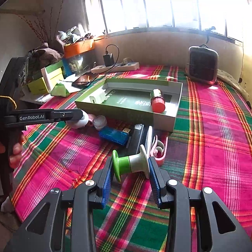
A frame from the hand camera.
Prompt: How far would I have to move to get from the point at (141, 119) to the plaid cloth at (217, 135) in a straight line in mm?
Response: 153

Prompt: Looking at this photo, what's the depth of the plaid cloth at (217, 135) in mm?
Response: 175

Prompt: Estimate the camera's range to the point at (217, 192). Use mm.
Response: 106

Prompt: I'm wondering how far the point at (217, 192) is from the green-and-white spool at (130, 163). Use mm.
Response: 131

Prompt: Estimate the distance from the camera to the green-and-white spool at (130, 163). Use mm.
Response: 106

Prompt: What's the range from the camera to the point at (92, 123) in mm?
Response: 238

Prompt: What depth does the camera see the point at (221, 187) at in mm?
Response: 108

